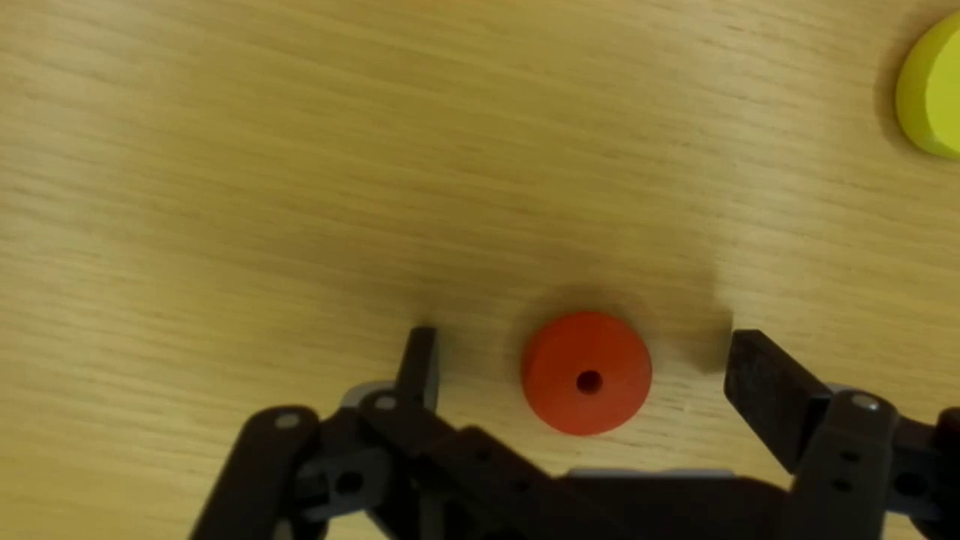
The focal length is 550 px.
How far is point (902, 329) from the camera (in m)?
0.168
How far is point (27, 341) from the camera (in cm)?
15.0
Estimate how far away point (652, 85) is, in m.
0.141
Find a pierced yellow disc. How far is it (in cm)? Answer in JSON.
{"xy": [928, 85], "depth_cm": 13.6}
